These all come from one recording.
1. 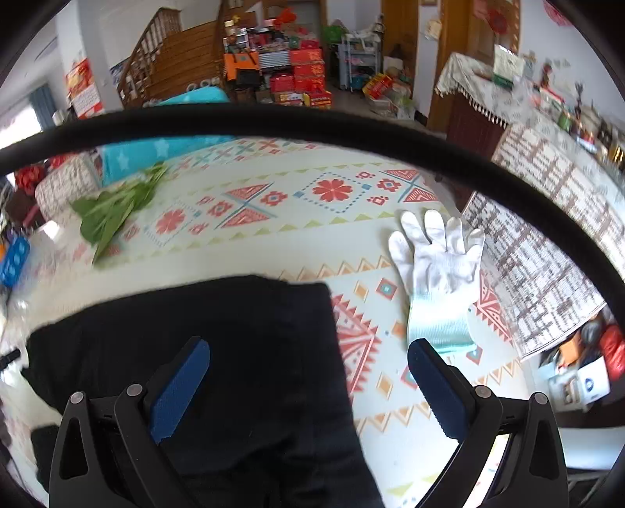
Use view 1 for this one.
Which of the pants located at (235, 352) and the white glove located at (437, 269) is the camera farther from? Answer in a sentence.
Of the two, the pants located at (235, 352) and the white glove located at (437, 269), the farther is the white glove.
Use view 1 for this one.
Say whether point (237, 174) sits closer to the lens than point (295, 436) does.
No
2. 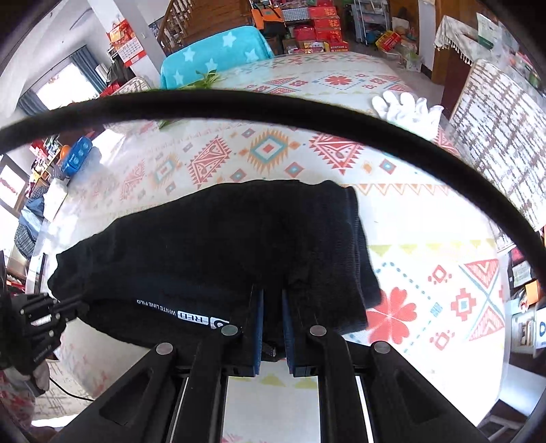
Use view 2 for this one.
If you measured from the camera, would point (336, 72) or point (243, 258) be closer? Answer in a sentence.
In the depth comparison of point (336, 72) and point (243, 258), the closer one is point (243, 258).
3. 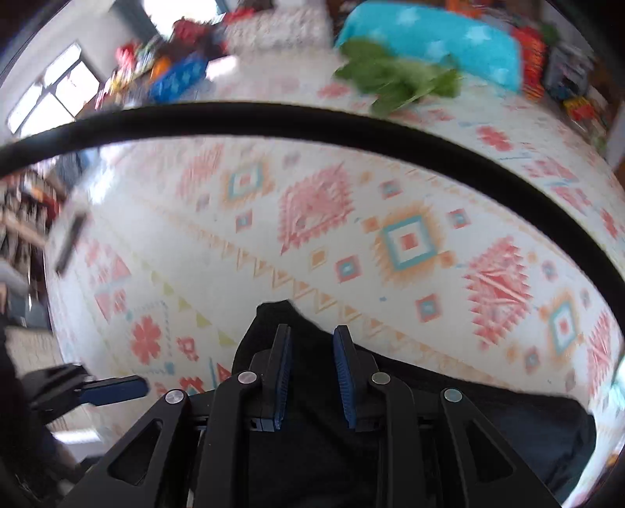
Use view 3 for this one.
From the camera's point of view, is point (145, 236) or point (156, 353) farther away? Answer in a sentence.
Between point (145, 236) and point (156, 353), the one that lies farther from the camera is point (145, 236).
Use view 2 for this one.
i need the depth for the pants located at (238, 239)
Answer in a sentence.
The pants located at (238, 239) is at a depth of 0.156 m.
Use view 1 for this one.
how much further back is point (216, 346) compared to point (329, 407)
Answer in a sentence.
Depth-wise, point (216, 346) exceeds point (329, 407) by 0.035 m.
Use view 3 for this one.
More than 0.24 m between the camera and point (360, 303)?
No
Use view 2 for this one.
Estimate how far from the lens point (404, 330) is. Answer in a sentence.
Measured from the camera, point (404, 330) is 0.139 m away.
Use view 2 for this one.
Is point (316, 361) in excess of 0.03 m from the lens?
Yes
